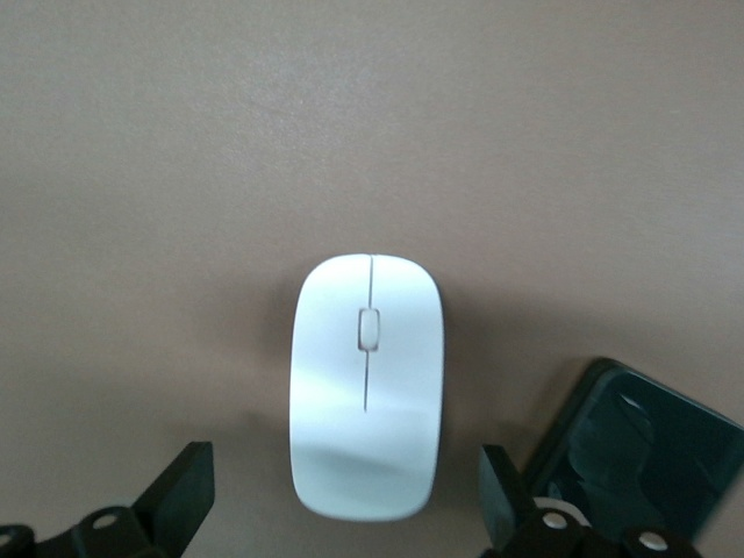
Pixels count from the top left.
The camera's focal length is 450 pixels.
What left-right shift would put the TCP in line with the white mouse near 369,385? Tell me briefly.
My estimate is 0.3 inches right.
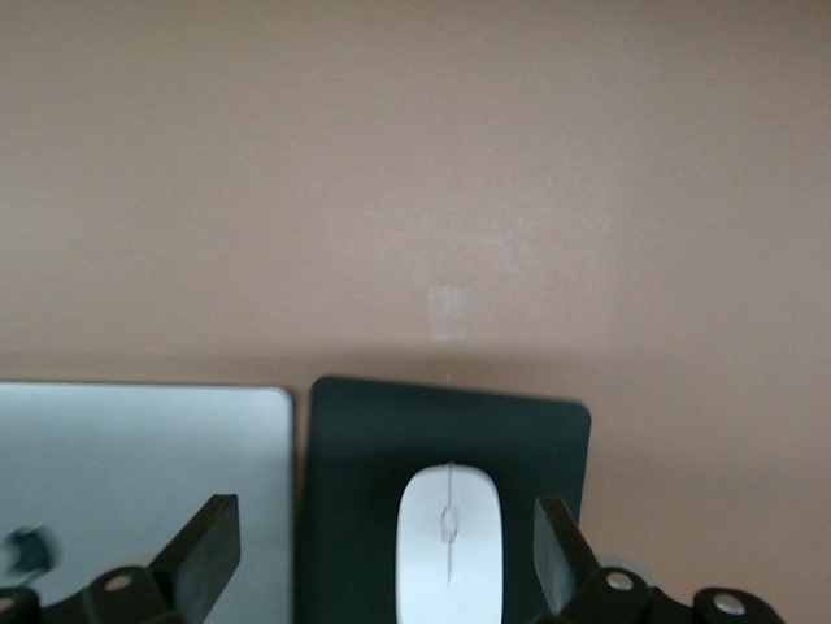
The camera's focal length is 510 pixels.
What left-right shift would put the TCP in line with the mouse near 448,538? Tell me briefly.
My estimate is 1.0 inches right.
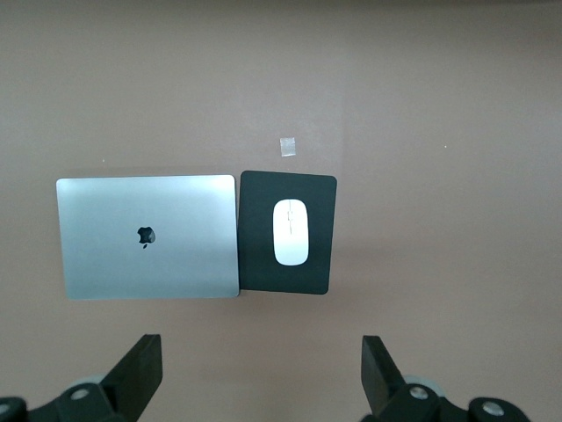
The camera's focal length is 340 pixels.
What left-right shift would put the TCP in line with the white mouse near 291,231? Tell me briefly.
My estimate is 0.9 inches right.
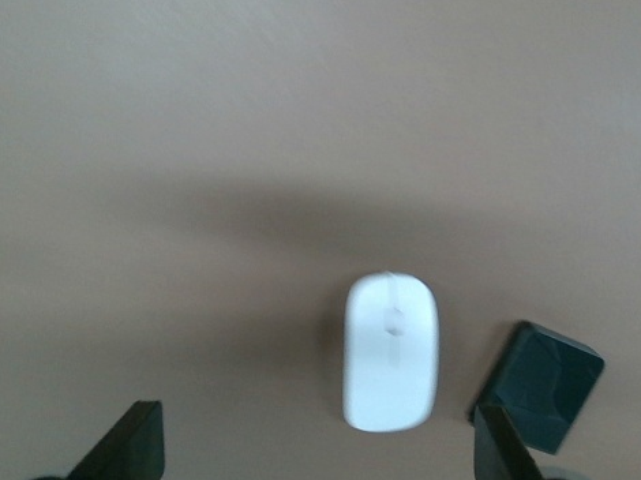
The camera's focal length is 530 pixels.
What left-right shift would put the TCP in line with the mouse near 389,352? Tell me briefly.
My estimate is 1.3 inches right.
